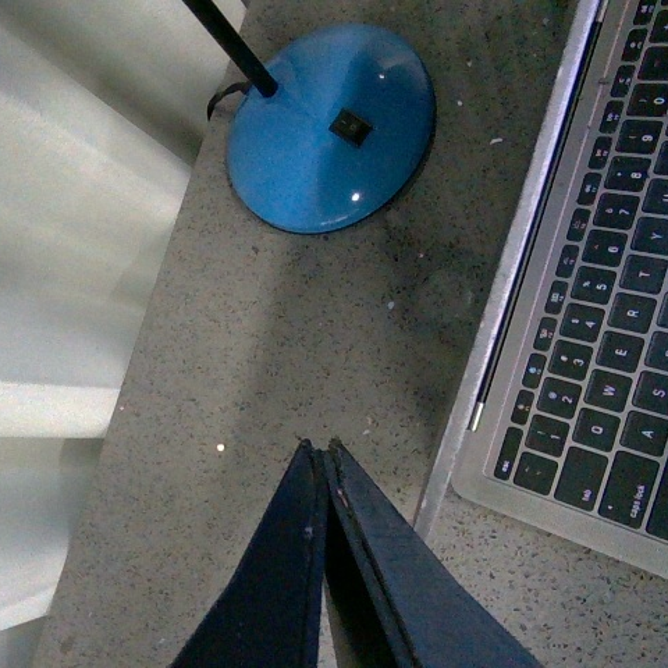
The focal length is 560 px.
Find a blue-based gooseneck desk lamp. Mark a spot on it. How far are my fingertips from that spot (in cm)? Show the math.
Where the fingertips would meet: pixel (311, 458), depth ≈ 10.2 cm
Blue-based gooseneck desk lamp: pixel (333, 125), depth ≈ 31.7 cm
Ahead = object depth − fingertip depth = 31.7 − 10.2 = 21.5 cm
Right of the fingertips ≈ 3.2 cm
Down from the fingertips ≈ -14.5 cm
Distance = √(ahead² + right² + down²) = √(21.5² + 3.2² + (-14.5)²) = 26.1 cm
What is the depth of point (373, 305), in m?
0.323
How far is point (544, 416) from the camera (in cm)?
26.3
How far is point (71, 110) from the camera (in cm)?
31.8
